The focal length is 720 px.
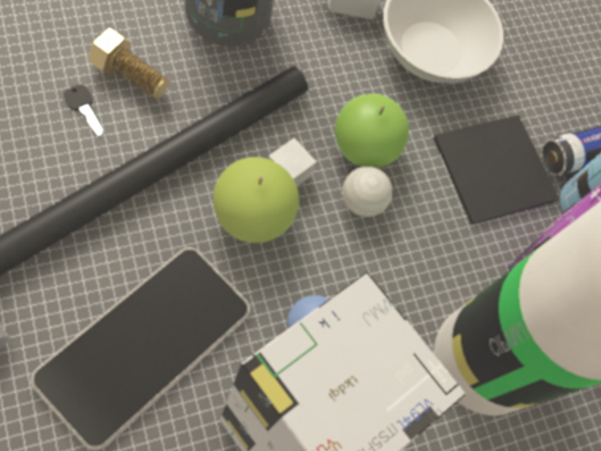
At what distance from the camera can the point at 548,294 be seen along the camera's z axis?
0.38 metres

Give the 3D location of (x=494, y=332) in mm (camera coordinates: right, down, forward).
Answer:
(121, 67, 445)

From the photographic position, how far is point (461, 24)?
26.19 inches

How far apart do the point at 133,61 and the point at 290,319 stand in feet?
0.80

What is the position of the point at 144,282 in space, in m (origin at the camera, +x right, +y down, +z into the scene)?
(-0.114, 0.042, 0.532)

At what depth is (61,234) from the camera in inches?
20.79

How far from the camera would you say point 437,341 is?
0.55m

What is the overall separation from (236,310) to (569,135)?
32.5 cm

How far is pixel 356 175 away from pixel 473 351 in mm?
166

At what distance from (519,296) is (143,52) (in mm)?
379

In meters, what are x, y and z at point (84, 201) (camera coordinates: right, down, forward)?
(-0.158, -0.017, 0.531)

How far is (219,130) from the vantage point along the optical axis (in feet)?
1.88

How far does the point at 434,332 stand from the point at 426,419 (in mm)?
239

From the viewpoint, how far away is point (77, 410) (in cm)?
49.2

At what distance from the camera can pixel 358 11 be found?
652mm

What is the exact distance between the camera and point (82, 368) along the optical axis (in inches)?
19.81

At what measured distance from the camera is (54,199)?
1.821 feet
